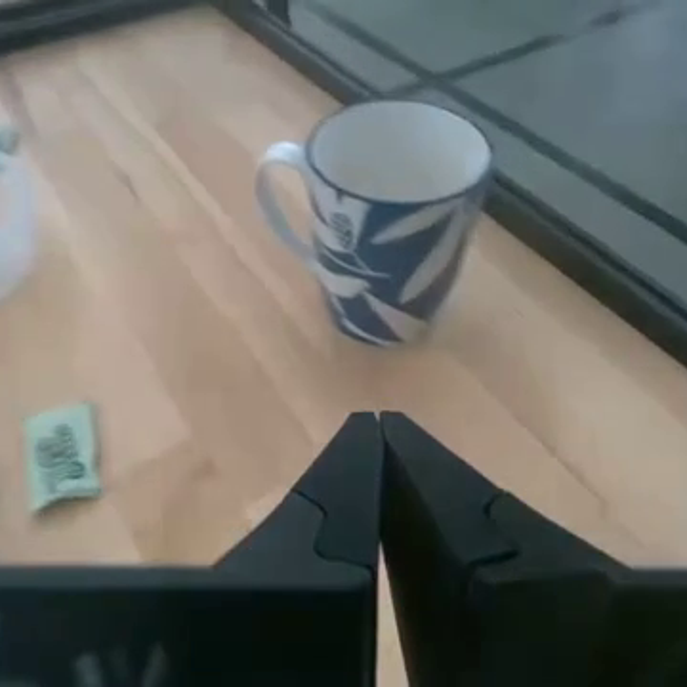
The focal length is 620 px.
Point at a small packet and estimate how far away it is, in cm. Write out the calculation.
Location: (60, 430)
Opposite edges: (27, 461), (96, 454)
Size in pixels = √((96 - 27)² + (461 - 454)²) = 69 px
Physical size ≈ 3.3 cm
Distance from the camera = focal length × physical size / size in pixels = 620 × 3.3 / 69 = 29.7 cm
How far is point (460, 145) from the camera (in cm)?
29.4
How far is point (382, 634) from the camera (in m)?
0.250
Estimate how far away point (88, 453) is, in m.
0.303
